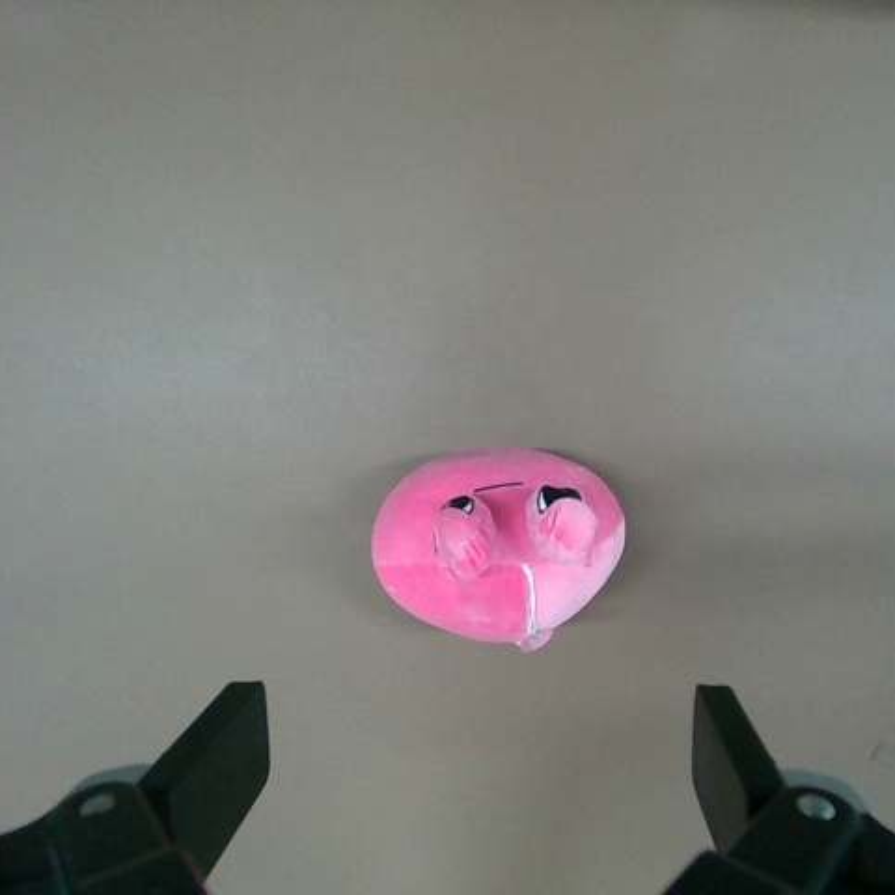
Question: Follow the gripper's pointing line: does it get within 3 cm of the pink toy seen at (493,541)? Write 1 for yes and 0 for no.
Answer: 1

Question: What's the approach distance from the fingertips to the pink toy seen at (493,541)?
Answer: 28.5 cm.

